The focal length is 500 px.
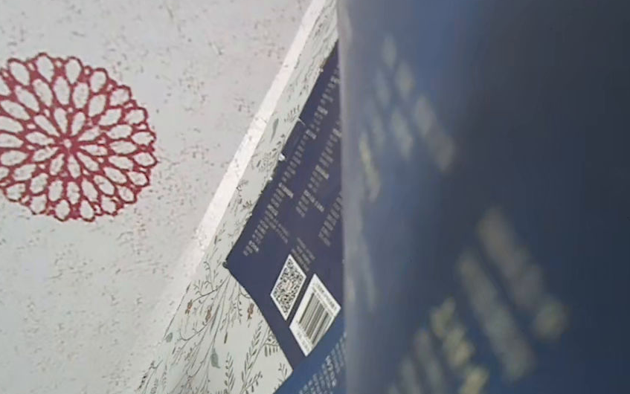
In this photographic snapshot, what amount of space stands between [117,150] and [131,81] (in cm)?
7.4

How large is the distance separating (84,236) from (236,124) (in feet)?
0.71

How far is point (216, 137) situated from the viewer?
0.63m

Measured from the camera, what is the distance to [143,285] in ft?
2.21

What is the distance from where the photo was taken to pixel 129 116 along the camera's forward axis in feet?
1.96

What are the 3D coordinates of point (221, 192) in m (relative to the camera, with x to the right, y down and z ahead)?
(-0.109, -0.002, 0.640)

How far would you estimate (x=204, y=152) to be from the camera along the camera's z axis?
0.63 metres

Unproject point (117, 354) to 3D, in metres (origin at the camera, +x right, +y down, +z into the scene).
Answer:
(-0.261, 0.203, 0.701)

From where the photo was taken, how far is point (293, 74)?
566 millimetres

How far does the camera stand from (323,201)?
264 millimetres

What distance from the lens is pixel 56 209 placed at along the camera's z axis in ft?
2.02

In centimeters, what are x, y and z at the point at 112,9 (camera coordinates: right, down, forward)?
(-19.3, -16.8, 55.7)

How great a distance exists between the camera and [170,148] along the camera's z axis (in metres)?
0.62

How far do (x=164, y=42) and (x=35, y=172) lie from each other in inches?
7.53

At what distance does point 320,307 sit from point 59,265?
1.657 feet

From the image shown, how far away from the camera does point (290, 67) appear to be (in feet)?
1.94

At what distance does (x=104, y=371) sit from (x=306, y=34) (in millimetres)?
492

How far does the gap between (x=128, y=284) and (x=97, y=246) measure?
6.0cm
